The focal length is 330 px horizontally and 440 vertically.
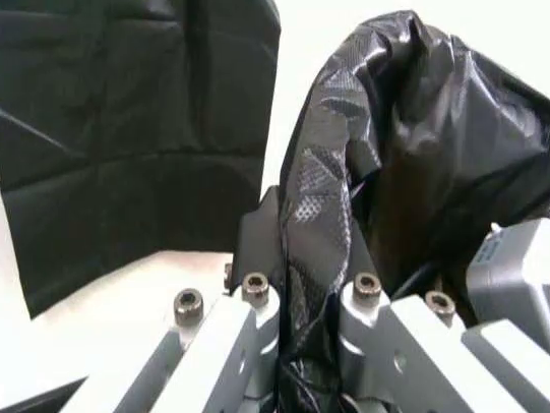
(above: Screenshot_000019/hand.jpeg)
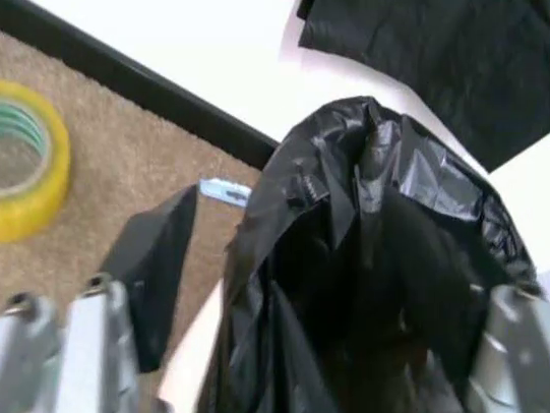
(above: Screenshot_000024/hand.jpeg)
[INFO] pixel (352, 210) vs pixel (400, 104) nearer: pixel (352, 210)
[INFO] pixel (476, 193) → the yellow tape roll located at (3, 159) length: 0.45 metres
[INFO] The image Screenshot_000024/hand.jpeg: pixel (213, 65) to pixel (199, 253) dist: 0.18 metres
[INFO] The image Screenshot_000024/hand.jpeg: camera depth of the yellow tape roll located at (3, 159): 0.34 metres
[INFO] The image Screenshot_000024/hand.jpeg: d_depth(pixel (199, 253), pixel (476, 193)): 0.17 metres
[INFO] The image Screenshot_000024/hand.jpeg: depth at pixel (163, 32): 0.38 metres
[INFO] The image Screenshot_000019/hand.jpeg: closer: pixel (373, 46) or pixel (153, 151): pixel (373, 46)
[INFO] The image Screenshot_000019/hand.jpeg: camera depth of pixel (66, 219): 0.35 metres
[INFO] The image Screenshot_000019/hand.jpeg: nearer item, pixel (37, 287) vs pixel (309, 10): pixel (37, 287)
